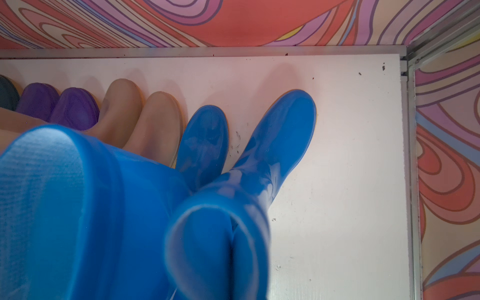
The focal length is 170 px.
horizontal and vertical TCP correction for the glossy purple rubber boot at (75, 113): 30cm to the left / 0cm up.
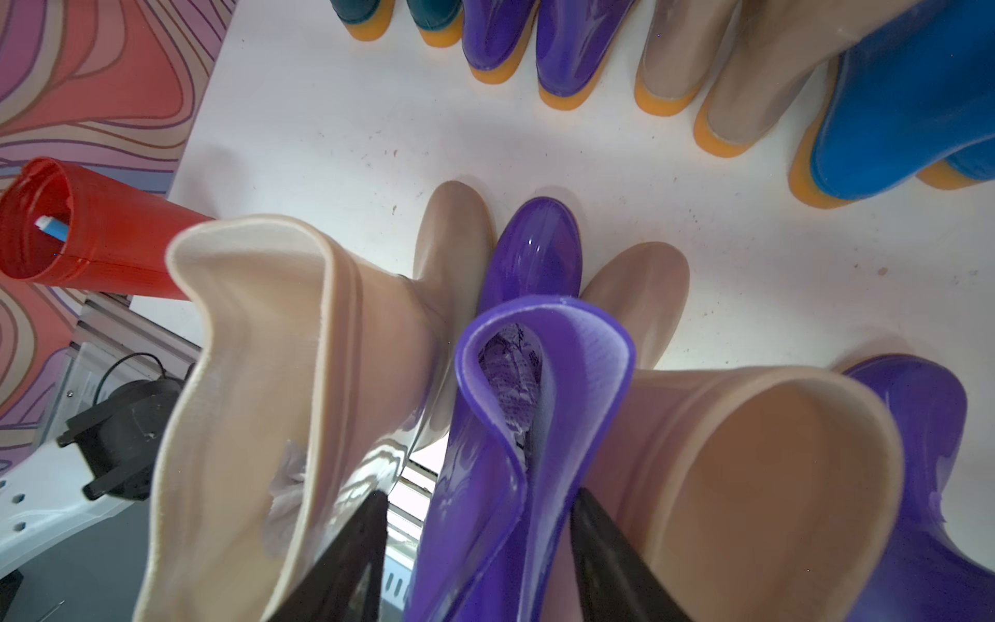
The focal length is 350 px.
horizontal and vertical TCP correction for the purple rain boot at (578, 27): 8cm to the right / 15cm up.
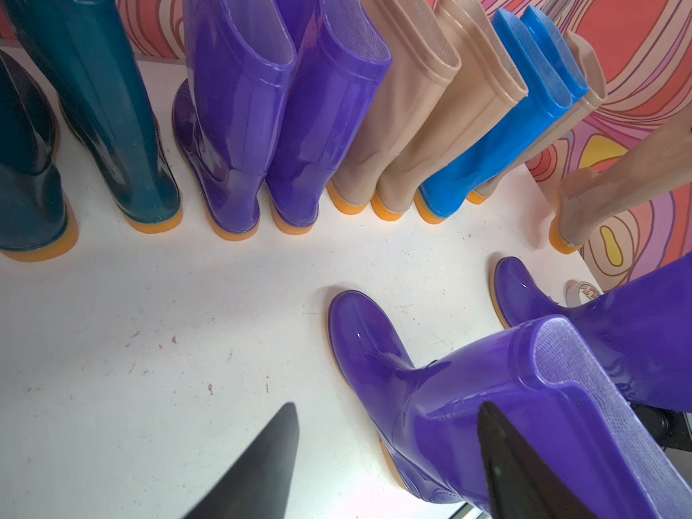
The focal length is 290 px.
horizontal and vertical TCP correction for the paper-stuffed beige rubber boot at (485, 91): 11cm to the right / 9cm up.
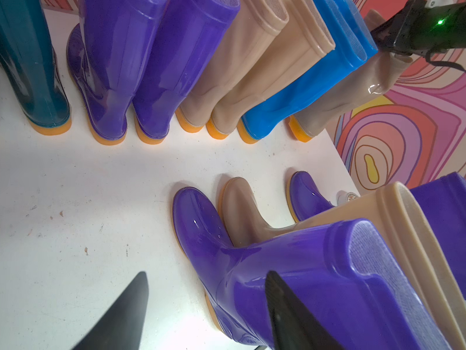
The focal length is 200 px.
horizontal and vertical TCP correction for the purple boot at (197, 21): 1cm to the left / 12cm up.
